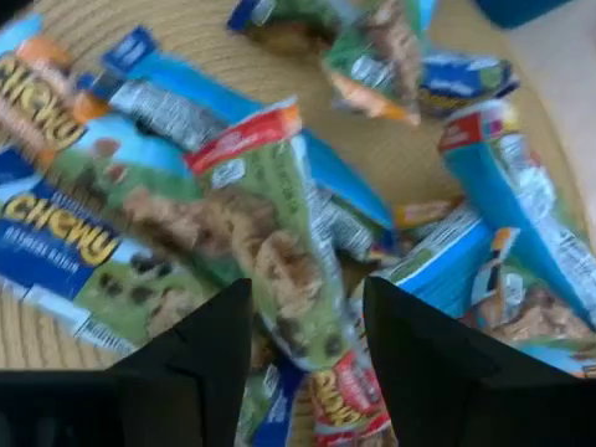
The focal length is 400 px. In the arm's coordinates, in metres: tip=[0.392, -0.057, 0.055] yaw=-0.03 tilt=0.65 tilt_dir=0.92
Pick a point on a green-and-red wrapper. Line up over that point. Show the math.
Green-and-red wrapper: pixel (278, 236)
Spot straight below the gripper: (274, 297)
Error right in the image: about 0.000 m
Error up in the image: about 0.020 m
Image right, in the arm's axes = (cos(yaw), sin(yaw)) = (cos(-0.03), sin(-0.03)) = (1.000, -0.030)
Image up, in the arm's axes = (-sin(yaw), cos(yaw)) = (0.030, 1.000)
Move = error right * image right + error up * image up = 0.000 * (1.000, -0.030) + 0.020 * (0.030, 1.000) = (0.001, 0.020) m
Target = tip + move = (0.392, -0.057) + (0.001, 0.020) = (0.393, -0.037) m
Distance to move = sqrt(0.001^2 + 0.020^2) = 0.02002 m
Lined up before the move (within 0.02 m)? 0.02002 >= 0.02, so no
